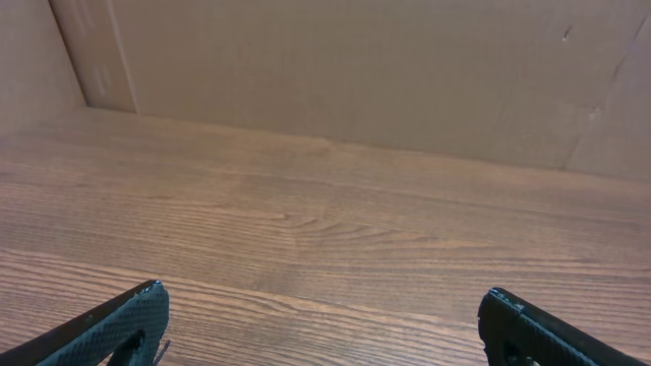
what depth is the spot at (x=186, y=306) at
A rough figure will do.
0.28 m.

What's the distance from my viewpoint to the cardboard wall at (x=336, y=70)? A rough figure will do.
0.54 m.

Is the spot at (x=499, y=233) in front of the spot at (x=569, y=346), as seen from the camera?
No.

